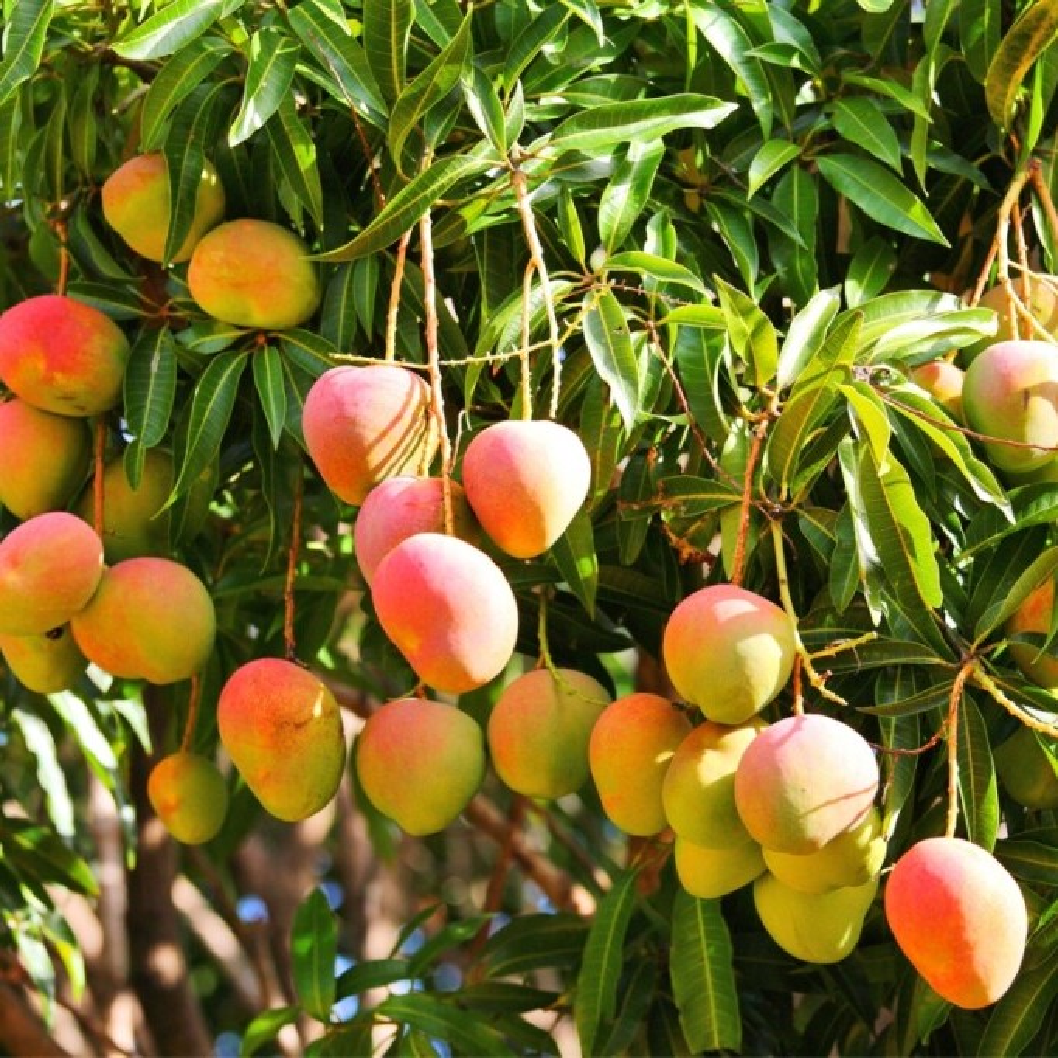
- Camera distance of the spot at (228, 154) (m)?
- About 1.86 m from the camera.
- What is the depth value of the green leaf at (638, 121) (m)?
- It's roughly 1.72 m from the lens.
- What depth does the camera see the ripe mango at (283, 736) at (m)?
- The depth is 1.72 m.
- i need the depth for the mango at (957, 919)
(Unit: m)
- About 1.50 m.
- Range to the spot at (920, 643) (m)?
- Approximately 1.68 m.
- Quick one: depth of the spot at (813, 750) (m)?
- That's 1.52 m.
